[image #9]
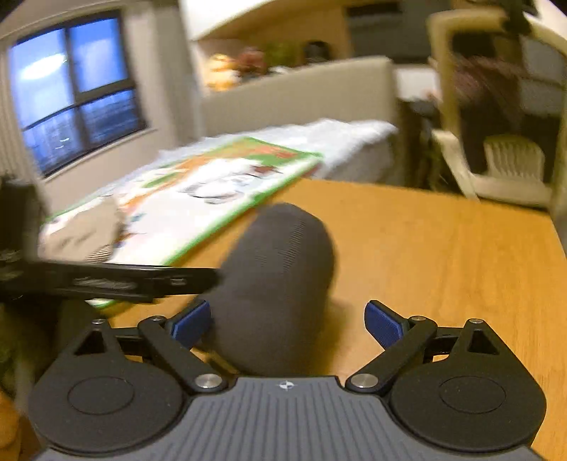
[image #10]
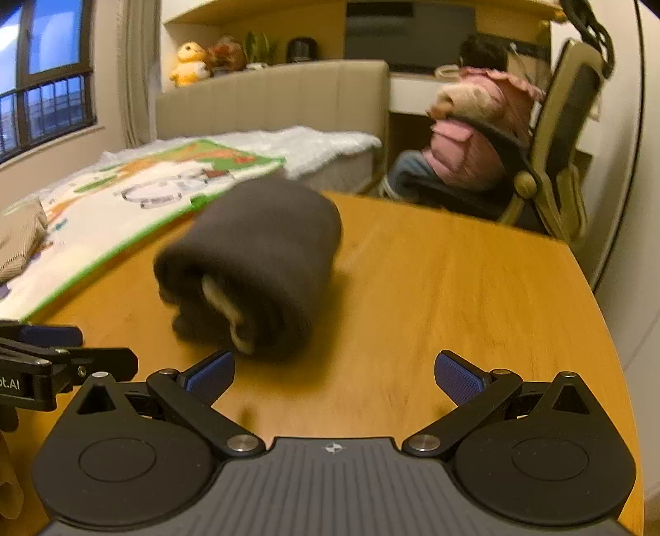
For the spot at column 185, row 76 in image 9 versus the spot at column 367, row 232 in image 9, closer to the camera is the spot at column 367, row 232 in image 9.
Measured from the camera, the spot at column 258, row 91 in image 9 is 1.4 m away.
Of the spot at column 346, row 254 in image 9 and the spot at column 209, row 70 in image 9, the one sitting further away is the spot at column 209, row 70 in image 9.
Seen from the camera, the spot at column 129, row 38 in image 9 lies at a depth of 1.7 m.
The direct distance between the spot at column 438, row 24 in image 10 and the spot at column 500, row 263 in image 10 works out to 1.6 m.
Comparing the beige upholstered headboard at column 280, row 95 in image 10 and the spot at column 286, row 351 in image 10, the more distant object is the beige upholstered headboard at column 280, row 95 in image 10.
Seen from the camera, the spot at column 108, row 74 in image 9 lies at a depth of 1.7 m.
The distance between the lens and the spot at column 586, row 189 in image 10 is 0.8 m.
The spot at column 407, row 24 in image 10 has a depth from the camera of 1.2 m.
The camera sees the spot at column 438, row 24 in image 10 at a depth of 1.1 m.
